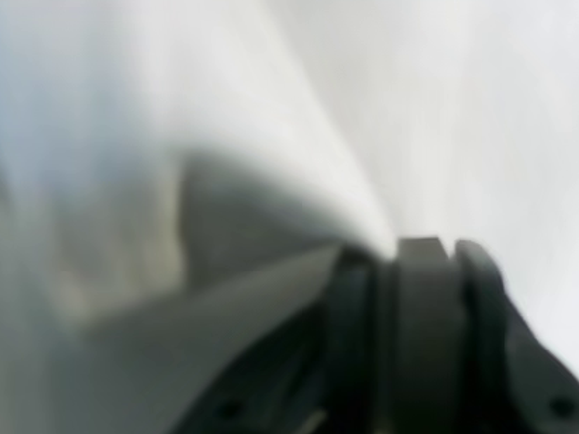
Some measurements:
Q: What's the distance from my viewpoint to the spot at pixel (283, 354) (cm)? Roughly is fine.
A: The depth of the spot at pixel (283, 354) is 10 cm.
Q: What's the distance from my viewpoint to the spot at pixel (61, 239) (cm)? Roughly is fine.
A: The depth of the spot at pixel (61, 239) is 11 cm.
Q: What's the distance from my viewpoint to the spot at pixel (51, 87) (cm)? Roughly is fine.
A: The depth of the spot at pixel (51, 87) is 12 cm.
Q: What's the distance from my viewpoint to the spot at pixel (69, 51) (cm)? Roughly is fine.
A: The depth of the spot at pixel (69, 51) is 12 cm.
